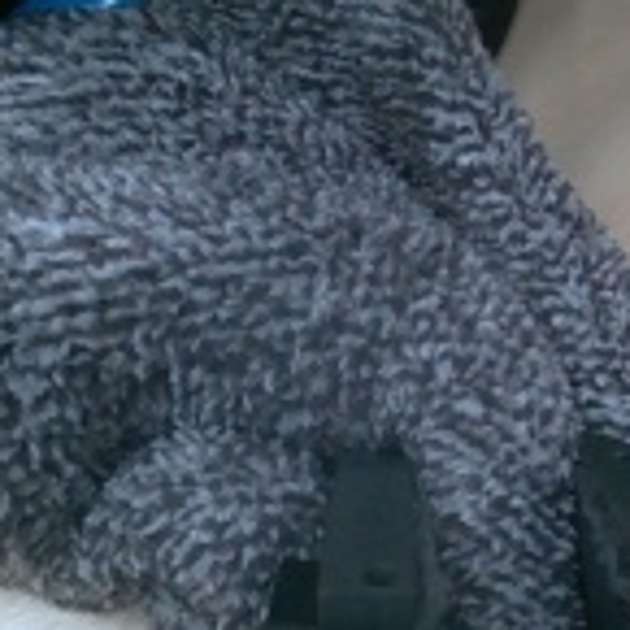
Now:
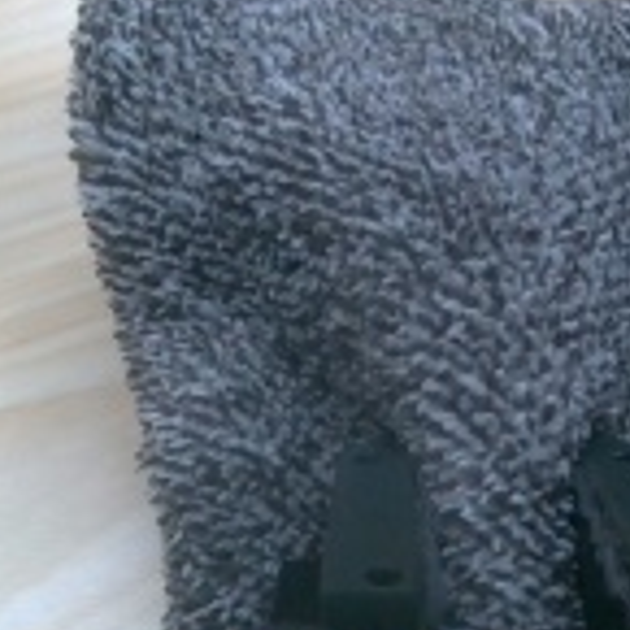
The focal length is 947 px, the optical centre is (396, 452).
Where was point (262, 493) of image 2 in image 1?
moved
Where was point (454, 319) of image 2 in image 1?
moved
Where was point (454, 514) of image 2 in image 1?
moved
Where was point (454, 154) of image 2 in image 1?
moved
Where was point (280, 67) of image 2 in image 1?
moved
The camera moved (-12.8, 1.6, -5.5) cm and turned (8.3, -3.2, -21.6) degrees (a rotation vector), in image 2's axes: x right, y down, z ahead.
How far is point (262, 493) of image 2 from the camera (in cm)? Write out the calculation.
In image 1: it moved, so can't triangulate
Estimated depth ≈ 9.3 cm
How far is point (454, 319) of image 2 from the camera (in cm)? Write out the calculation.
In image 1: it moved, so can't triangulate
Estimated depth ≈ 8.9 cm
